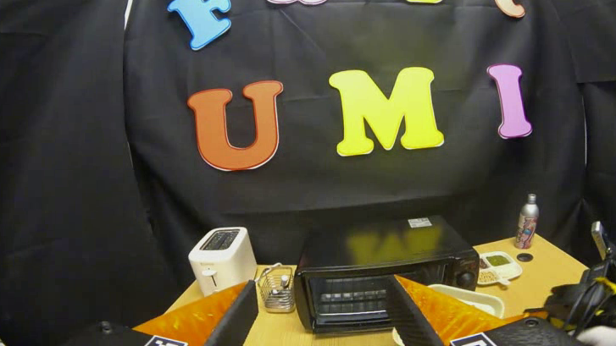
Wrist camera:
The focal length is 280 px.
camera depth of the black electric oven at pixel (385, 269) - 407 mm.
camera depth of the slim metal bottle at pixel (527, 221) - 573 mm.
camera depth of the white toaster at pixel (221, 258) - 560 mm.
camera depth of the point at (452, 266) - 389 mm.
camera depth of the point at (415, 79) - 761 mm.
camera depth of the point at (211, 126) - 816 mm.
